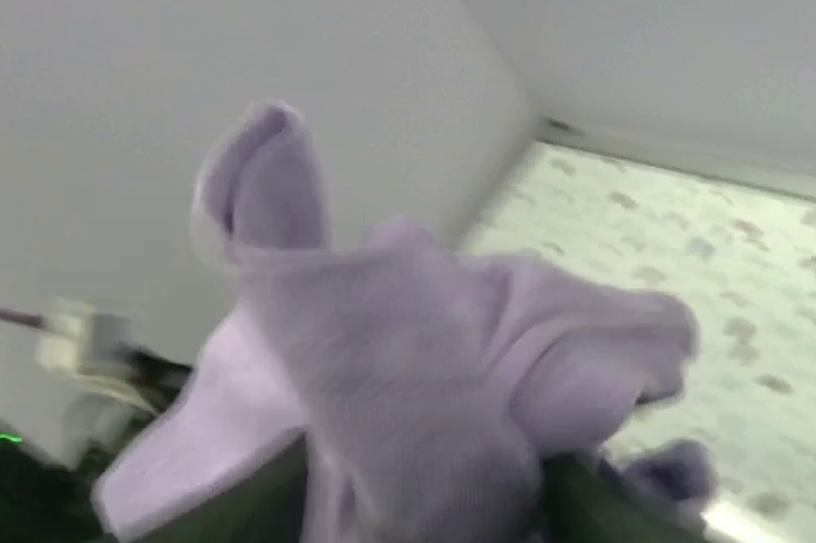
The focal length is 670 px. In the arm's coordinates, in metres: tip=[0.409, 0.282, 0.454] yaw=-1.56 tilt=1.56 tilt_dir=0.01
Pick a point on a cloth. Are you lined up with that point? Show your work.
Cloth: pixel (435, 370)
Spot straight below the gripper: (424, 440)
Gap right in the picture ≈ 0.020 m
Gap up in the picture ≈ -0.004 m
Picture right, in the arm's axes = (cos(yaw), sin(yaw)) = (cos(-1.56), sin(-1.56)) = (0.011, -1.000)
Picture up, in the arm's axes = (-sin(yaw), cos(yaw)) = (1.000, 0.011)
Move = gap right × picture right + gap up × picture up = 0.020 × (0.011, -1.000) + (-0.004) × (1.000, 0.011) = (-0.004, -0.020) m
Goal = tip + move = (0.409, 0.282) + (-0.004, -0.020) = (0.405, 0.262) m
Distance to move = √((-0.004)² + (-0.020)²) = 0.02040 m
Lined up (within 0.02 m)? 0.02040 ≥ 0.02, so no
